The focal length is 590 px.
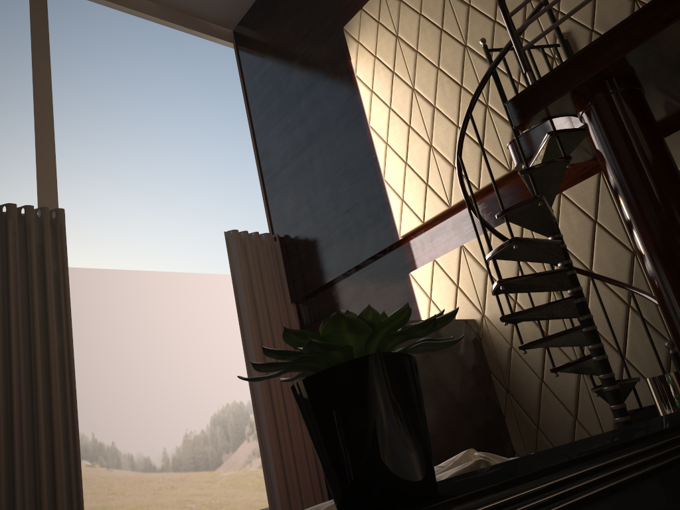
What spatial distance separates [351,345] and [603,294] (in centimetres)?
363

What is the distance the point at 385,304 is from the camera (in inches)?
211

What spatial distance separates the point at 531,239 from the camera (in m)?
3.29

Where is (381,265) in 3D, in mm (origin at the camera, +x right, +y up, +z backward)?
(389, -96, -5520)

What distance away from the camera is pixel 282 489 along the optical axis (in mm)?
5488

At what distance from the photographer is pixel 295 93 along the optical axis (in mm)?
6634

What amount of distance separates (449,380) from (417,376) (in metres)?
3.60

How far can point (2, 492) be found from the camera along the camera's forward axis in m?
4.12

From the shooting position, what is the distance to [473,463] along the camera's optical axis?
1080mm

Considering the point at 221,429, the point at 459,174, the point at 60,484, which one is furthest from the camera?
the point at 221,429

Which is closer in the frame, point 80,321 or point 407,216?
point 407,216

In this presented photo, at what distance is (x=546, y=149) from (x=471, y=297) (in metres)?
1.58

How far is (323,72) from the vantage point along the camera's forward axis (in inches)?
247

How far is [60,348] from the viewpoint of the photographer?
4785mm

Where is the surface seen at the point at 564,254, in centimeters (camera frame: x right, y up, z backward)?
(131, 1, -344)

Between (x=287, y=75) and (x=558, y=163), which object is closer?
(x=558, y=163)

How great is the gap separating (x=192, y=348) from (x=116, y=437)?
1.19 meters

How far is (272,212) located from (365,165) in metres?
1.59

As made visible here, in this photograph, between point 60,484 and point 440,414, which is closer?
point 440,414

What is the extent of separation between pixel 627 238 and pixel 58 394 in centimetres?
428

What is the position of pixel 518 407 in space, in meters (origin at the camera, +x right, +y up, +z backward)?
(1.29, -1.10, -4.24)

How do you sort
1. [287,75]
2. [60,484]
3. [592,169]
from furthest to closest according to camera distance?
[287,75]
[60,484]
[592,169]

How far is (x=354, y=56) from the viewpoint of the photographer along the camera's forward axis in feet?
19.2
